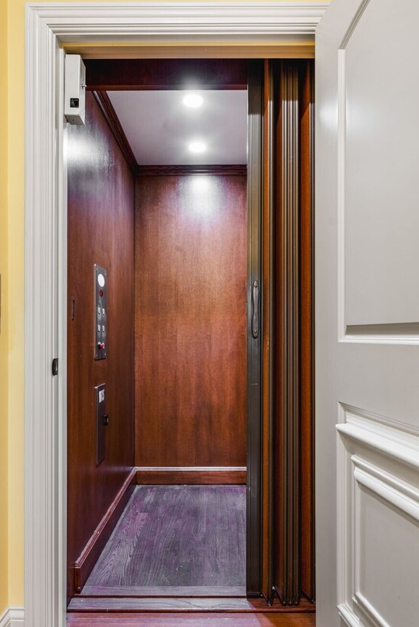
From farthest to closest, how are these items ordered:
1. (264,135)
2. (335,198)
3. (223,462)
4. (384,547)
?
(223,462), (264,135), (335,198), (384,547)

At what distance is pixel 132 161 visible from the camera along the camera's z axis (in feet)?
10.6

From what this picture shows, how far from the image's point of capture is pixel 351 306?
3.80ft

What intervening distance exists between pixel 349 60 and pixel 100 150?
4.80 feet

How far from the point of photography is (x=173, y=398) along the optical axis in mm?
3307

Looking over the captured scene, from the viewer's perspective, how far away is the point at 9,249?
4.66ft

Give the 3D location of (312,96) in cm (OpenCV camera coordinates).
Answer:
(37, -78, 160)

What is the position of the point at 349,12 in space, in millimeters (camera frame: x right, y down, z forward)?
(365, -782, 1173)

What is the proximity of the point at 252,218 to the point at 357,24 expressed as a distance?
0.68 m

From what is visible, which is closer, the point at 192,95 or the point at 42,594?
the point at 42,594

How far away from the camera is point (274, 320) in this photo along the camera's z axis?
1.68 meters

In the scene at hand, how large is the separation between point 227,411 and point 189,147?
6.30 ft

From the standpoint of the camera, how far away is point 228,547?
2.12m

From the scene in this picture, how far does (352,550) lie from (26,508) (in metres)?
0.97

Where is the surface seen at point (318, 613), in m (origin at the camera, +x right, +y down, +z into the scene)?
(0.34, 0.93, 1.32)

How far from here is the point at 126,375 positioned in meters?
2.98

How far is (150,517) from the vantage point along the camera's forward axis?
8.36 ft

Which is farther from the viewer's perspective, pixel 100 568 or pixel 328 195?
pixel 100 568

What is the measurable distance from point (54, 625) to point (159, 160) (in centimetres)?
286

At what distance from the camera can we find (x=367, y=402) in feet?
3.51

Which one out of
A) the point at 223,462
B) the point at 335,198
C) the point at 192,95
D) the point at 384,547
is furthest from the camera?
the point at 223,462

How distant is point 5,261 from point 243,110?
5.82 feet

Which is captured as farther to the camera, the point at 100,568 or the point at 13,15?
the point at 100,568
